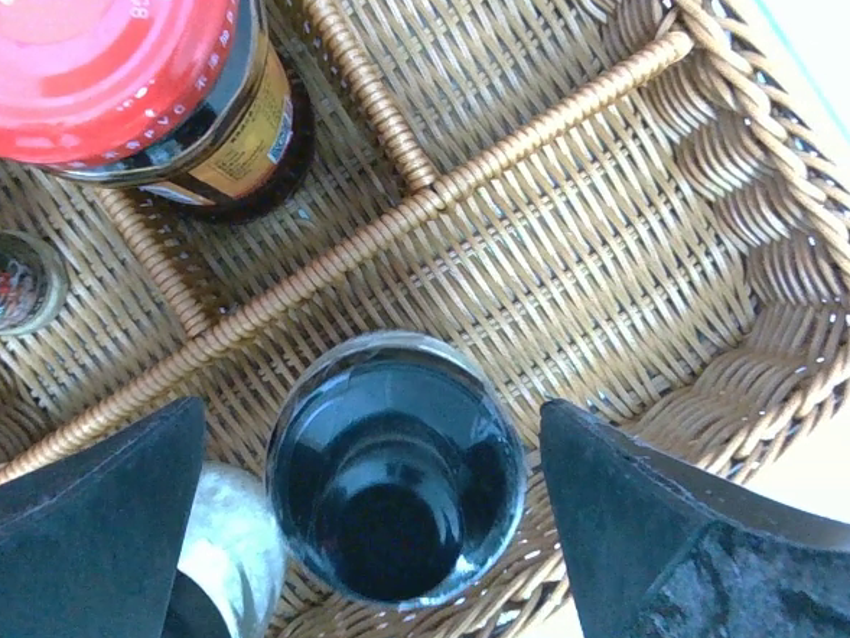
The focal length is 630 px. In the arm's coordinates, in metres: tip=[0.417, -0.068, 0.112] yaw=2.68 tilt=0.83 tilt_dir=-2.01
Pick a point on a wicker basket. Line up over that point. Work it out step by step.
Wicker basket: at (577, 208)
Going straight down, the gripper lands at: (370, 410)
Gap right in the picture ≈ 0.075 m
Gap up in the picture ≈ 0.062 m
Picture right, in the arm's axes = (cos(yaw), sin(yaw)) = (cos(2.68), sin(2.68)) = (-0.895, 0.445)
Picture up, in the arm's axes = (-sin(yaw), cos(yaw)) = (-0.445, -0.895)
Move = gap right × picture right + gap up × picture up = 0.075 × (-0.895, 0.445) + 0.062 × (-0.445, -0.895) = (-0.095, -0.022) m
New position = tip + move = (0.417, -0.068) + (-0.095, -0.022) = (0.322, -0.090) m
Distance to move = √((-0.095)² + (-0.022)²) = 0.098 m
Lined up to begin with (within 0.02 m)? 0.098 ≥ 0.02, so no
